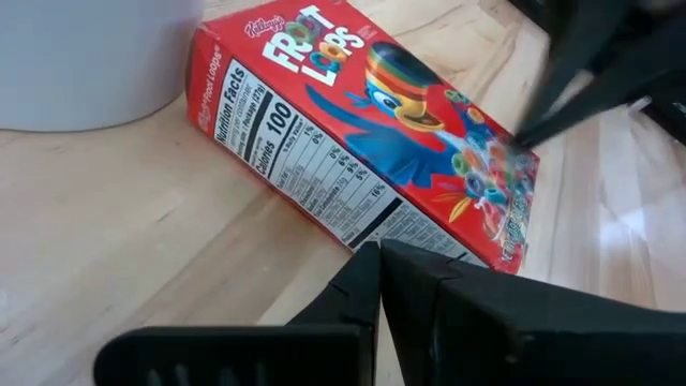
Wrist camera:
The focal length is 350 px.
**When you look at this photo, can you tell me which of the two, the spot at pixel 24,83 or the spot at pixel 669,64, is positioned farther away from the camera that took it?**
the spot at pixel 669,64

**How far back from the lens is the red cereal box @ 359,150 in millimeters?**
107 millimeters

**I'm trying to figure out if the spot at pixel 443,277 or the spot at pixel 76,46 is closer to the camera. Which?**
the spot at pixel 443,277

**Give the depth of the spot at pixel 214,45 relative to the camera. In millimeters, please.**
109 millimeters

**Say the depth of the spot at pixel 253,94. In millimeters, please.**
111 millimeters

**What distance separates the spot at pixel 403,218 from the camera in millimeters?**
111 millimeters

